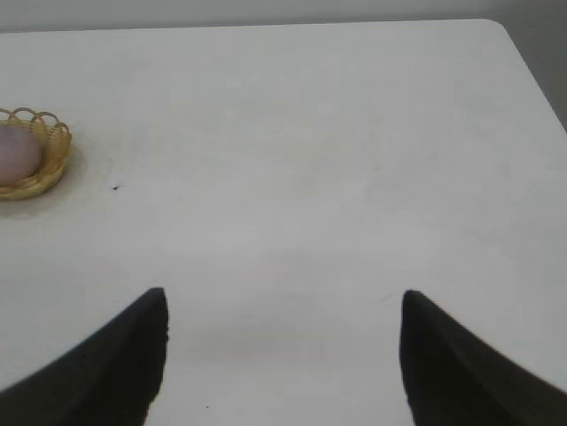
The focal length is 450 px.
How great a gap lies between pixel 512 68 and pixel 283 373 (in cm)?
43.5

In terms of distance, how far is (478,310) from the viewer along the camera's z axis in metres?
0.34

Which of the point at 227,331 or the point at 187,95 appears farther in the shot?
the point at 187,95

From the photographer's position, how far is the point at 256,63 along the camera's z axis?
0.55m

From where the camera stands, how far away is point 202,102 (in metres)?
0.51

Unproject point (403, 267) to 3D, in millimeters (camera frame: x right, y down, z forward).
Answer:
(95, 52, 368)

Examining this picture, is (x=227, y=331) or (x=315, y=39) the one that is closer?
(x=227, y=331)

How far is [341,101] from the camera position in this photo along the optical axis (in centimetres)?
50.4

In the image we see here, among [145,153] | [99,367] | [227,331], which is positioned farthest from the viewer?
[145,153]

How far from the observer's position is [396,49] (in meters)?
0.56

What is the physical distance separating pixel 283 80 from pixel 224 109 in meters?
0.08

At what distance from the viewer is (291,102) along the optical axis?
50.5cm

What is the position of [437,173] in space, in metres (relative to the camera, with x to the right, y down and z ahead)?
(0.143, -0.028, 0.434)

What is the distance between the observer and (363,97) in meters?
0.51

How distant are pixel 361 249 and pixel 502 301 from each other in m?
0.11

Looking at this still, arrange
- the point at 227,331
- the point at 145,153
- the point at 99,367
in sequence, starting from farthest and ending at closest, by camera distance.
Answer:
the point at 145,153 > the point at 227,331 > the point at 99,367

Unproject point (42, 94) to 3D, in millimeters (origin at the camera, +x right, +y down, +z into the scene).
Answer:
(-278, -124, 524)

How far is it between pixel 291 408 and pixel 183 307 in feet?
0.36

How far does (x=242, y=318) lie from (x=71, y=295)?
0.14m

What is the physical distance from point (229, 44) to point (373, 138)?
0.775 ft

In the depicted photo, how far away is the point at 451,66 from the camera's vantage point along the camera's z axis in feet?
1.76

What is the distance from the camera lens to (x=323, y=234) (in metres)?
0.39
